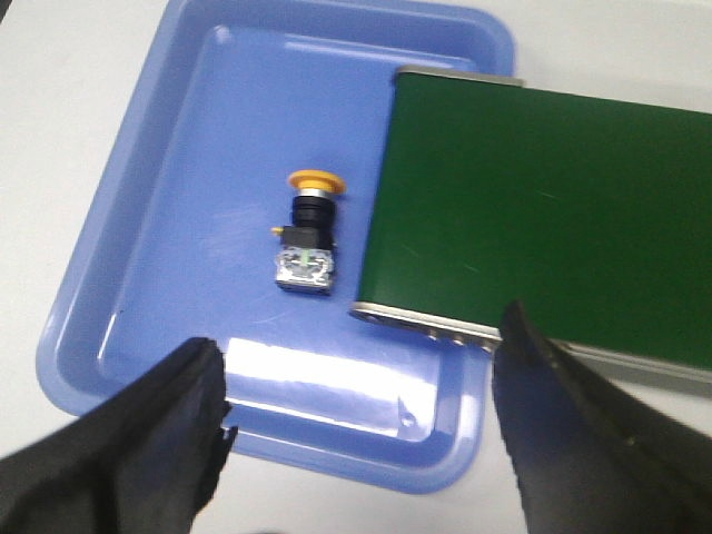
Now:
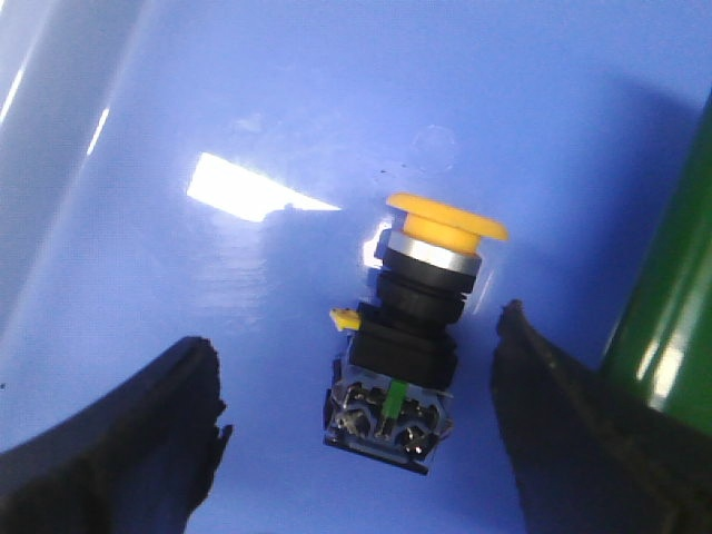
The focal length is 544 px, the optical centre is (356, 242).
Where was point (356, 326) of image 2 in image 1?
[282, 230]
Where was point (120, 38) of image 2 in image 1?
[169, 149]
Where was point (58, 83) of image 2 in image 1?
[144, 166]
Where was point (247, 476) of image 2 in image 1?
[247, 334]
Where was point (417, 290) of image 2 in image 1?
[308, 209]
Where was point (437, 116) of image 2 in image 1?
[317, 152]
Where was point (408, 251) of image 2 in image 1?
[302, 195]
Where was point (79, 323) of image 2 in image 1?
[157, 275]
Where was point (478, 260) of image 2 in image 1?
[334, 193]
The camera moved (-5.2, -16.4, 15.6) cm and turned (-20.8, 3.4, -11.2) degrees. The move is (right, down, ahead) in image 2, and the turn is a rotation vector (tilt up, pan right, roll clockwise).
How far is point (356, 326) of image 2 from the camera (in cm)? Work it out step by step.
In image 1: (282, 230)
Lens distortion: small
Without the rotation = (282, 230) rotated by (20.8, -3.4, 11.2) degrees = (266, 2)
Shift in y = 2 - 326 = -324 px
Pixels from centre = 2 - 242 = -240 px
Depth = (focal length * move down - pixels from centre * move ahead) / shift = (544 * (-16.4) - (-240) * 15.6) / (-324) = (-8921.6 - (-3744)) / (-324) = -5177.6 / (-324) = 16.0 cm
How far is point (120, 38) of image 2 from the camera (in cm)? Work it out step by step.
In image 1: (169, 149)
Lens distortion: small
Without the rotation = (169, 149) rotated by (20.8, -3.4, 11.2) degrees = (146, -130)
Shift in y = -130 - 38 = -168 px
Pixels from centre = -130 - 242 = -372 px
Depth = (focal length * move down - pixels from centre * move ahead) / shift = (544 * (-16.4) - (-372) * 15.6) / (-168) = (-8921.6 - (-5803.2)) / (-168) = -3118.4 / (-168) = 18.6 cm
